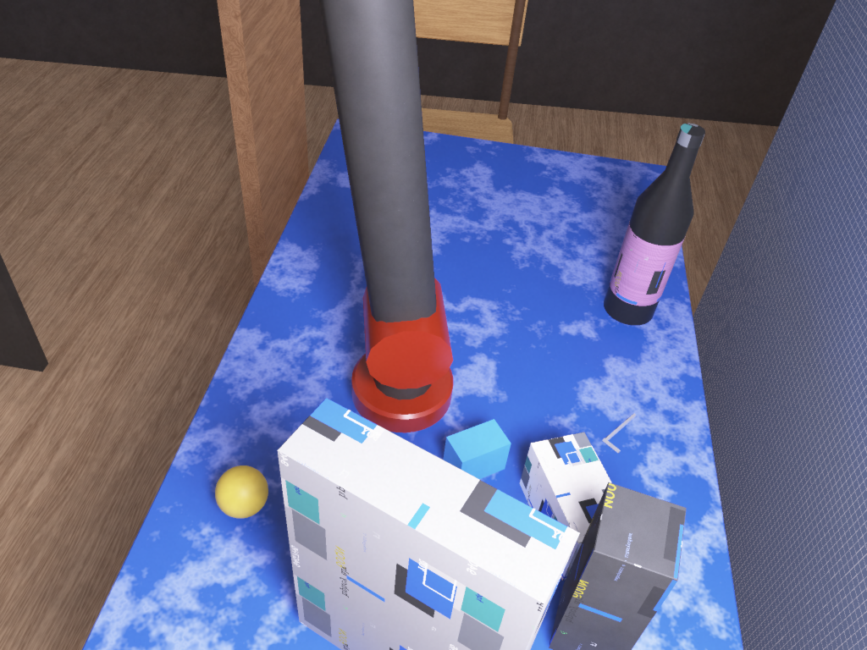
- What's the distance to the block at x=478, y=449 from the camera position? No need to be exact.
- The block at x=478, y=449 sits about 84 centimetres away.
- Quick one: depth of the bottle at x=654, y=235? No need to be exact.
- Close to 97 centimetres.
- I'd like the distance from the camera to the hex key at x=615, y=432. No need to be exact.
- Its depth is about 94 centimetres.
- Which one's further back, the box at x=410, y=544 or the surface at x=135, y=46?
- The surface at x=135, y=46 is farther.
